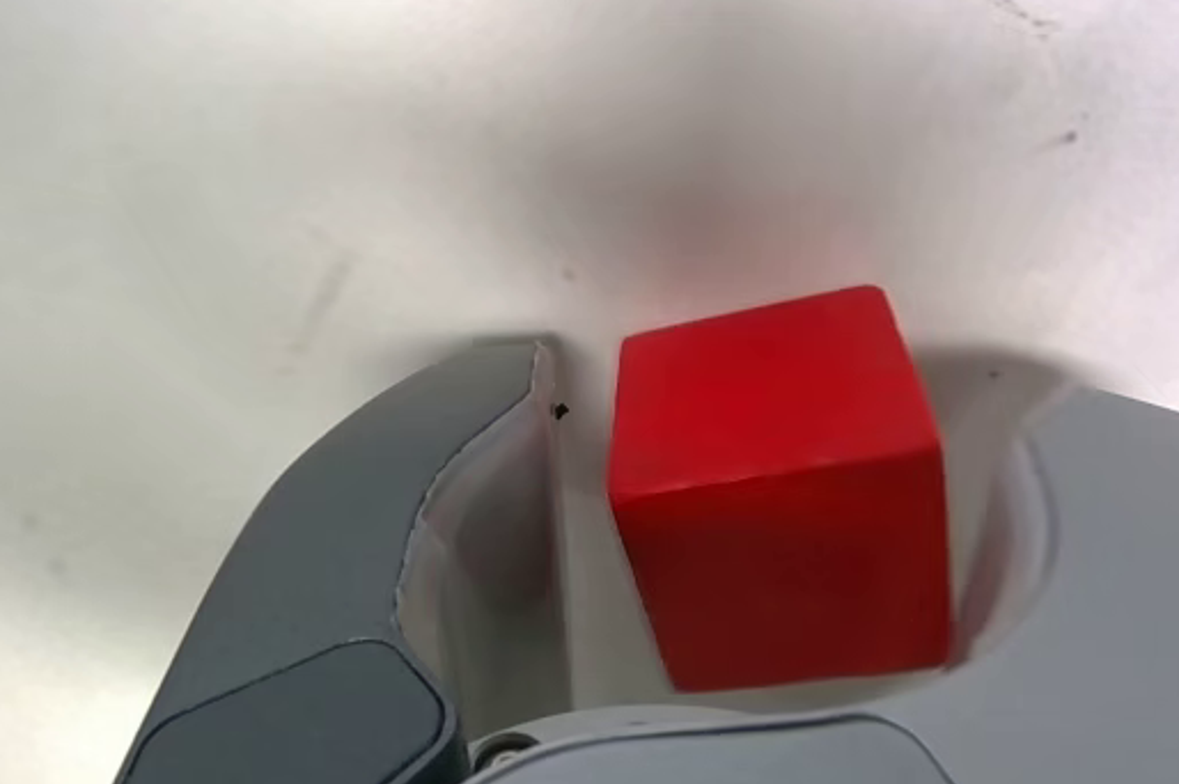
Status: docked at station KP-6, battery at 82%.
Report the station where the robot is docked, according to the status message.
The robot is docked at station KP-6.
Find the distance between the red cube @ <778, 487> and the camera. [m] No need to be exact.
0.10 m
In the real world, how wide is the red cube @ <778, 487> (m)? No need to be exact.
0.04 m
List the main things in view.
Red cube, grey gripper jaws, white surface
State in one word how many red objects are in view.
One
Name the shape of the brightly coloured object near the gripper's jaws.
A cube
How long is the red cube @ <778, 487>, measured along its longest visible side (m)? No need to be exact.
0.05 m
